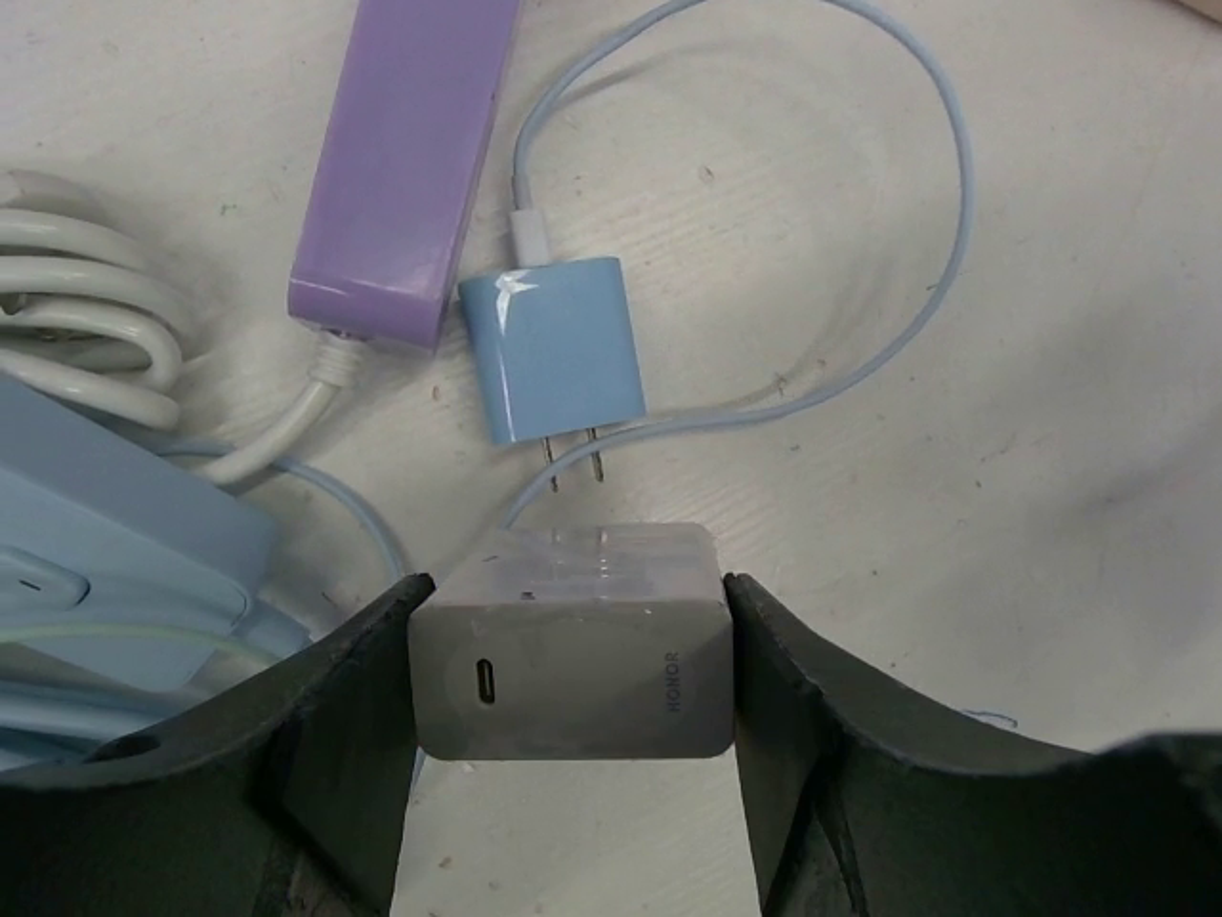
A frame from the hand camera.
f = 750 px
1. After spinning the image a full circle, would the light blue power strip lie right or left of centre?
Left.
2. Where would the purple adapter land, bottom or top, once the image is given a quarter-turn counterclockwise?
Bottom.
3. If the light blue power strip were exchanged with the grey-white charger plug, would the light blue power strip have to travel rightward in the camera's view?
Yes.
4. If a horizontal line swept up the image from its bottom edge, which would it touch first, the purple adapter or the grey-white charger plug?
The grey-white charger plug.
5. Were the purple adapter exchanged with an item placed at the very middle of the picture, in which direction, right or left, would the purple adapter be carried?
Right.
